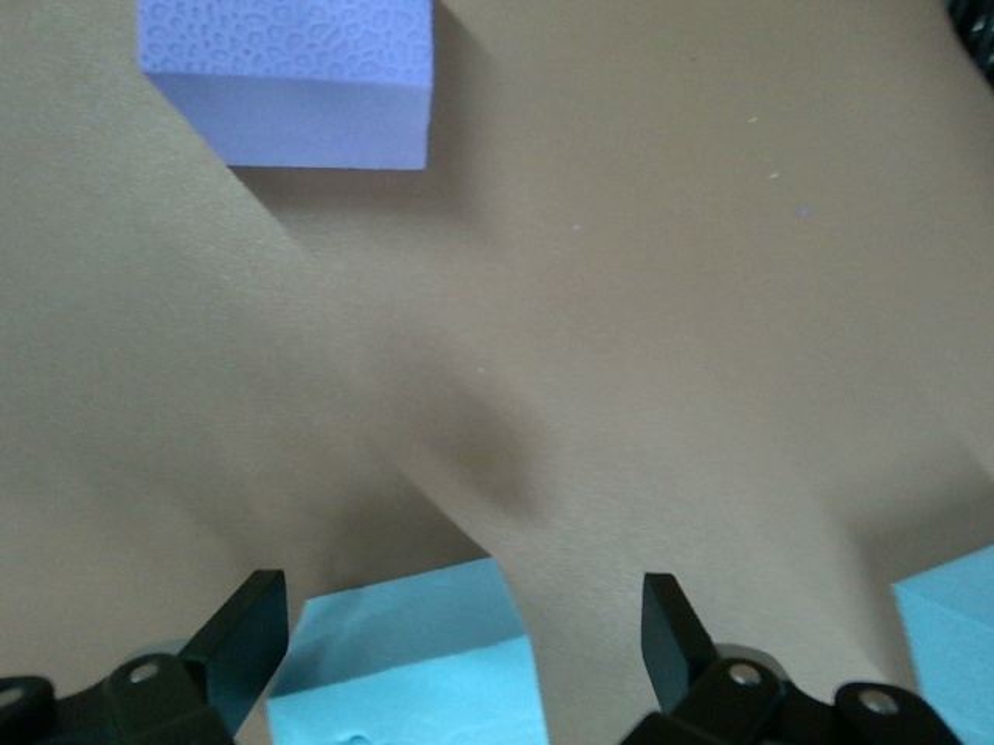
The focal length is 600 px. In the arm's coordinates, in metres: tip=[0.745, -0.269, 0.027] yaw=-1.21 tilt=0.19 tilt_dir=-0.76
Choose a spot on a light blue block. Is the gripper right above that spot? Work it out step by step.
Light blue block: pixel (943, 604)
Where the gripper would land: (464, 606)
Error right in the picture ≈ 0.162 m
Error up in the picture ≈ -0.017 m
Picture right, in the arm's axes = (cos(yaw), sin(yaw)) = (cos(-1.21), sin(-1.21)) = (0.353, -0.936)
Picture up, in the arm's axes = (-sin(yaw), cos(yaw)) = (0.936, 0.353)
Move = error right × picture right + error up × picture up = 0.162 × (0.353, -0.936) + (-0.017) × (0.936, 0.353) = (0.041, -0.158) m
Goal = tip + move = (0.745, -0.269) + (0.041, -0.158) = (0.786, -0.427) m
Distance to move = √(0.041² + (-0.158)²) = 0.163 m
Lined up (within 0.02 m)? 0.163 ≥ 0.02, so no
